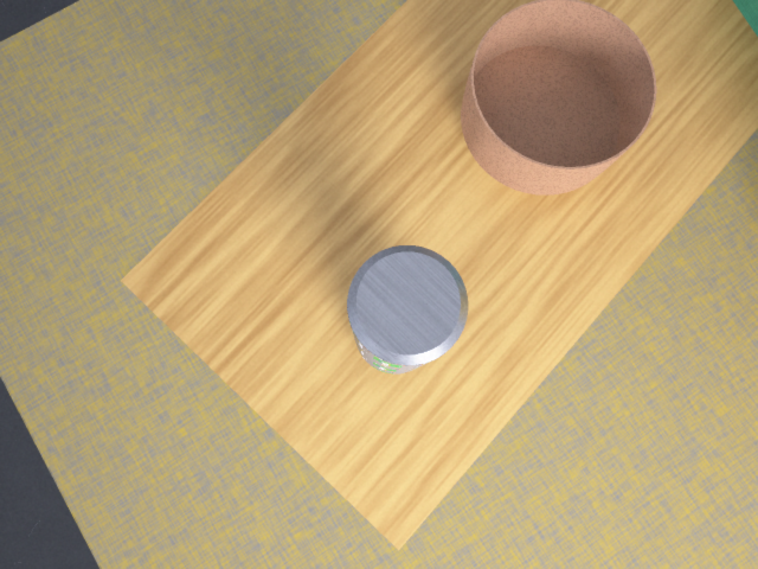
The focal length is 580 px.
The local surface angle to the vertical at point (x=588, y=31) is 1°.
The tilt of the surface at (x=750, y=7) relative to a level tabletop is 90°.
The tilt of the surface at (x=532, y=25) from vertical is 1°.
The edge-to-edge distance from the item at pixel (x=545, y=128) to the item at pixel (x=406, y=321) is 0.099 metres.
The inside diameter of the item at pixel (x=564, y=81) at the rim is 0.113 metres.
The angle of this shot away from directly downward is 10°.
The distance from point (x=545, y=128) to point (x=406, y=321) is 0.227 metres.
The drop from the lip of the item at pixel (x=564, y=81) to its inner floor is 0.048 metres.
